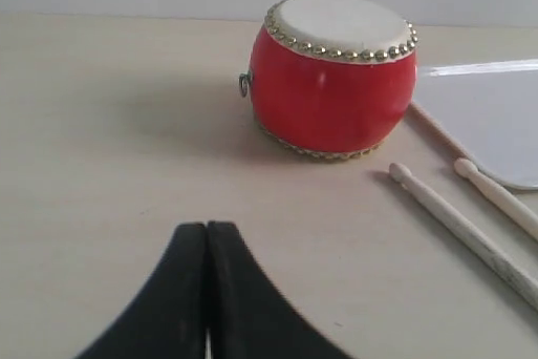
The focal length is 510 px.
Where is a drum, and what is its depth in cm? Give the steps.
Location: (334, 76)
Endpoints: (255, 42), (407, 107)
Size in the image = sqrt((407 - 255)^2 + (107 - 42)^2) = 165 px
Actual size: about 13.4 cm
Depth = focal length * actual size / size in the image = 510 * 13.4 / 165 = 41.4 cm
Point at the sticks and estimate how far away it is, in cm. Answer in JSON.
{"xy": [465, 230], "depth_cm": 37.3}
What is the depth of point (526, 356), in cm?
29.6
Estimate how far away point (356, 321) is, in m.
0.309
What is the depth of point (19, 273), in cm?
32.5
